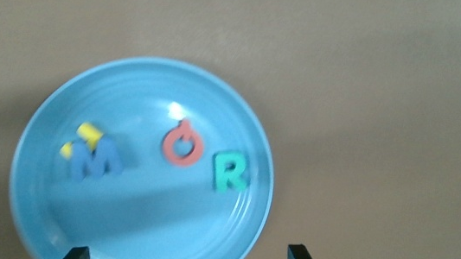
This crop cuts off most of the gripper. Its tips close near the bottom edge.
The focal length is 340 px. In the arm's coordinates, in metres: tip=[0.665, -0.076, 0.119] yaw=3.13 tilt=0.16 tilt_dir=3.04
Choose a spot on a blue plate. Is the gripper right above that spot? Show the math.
Blue plate: pixel (161, 182)
Spot straight below the gripper: (175, 182)
Gap right in the image ≈ -0.012 m
Gap up in the image ≈ 0.000 m
Image right, in the arm's axes = (cos(yaw), sin(yaw)) = (cos(3.13), sin(3.13)) = (-1.000, 0.012)
Image up, in the arm's axes = (-sin(yaw), cos(yaw)) = (-0.012, -1.000)
Move = gap right * image right + gap up * image up = -0.012 * (-1.000, 0.012) + 0.000 * (-0.012, -1.000) = (0.012, 0.000) m
Goal = tip + move = (0.665, -0.076) + (0.012, 0.000) = (0.677, -0.076) m
Distance to move = sqrt(0.012^2 + 0.000^2) = 0.012 m
Lined up (within 0.02 m)? 0.012 < 0.02, so yes
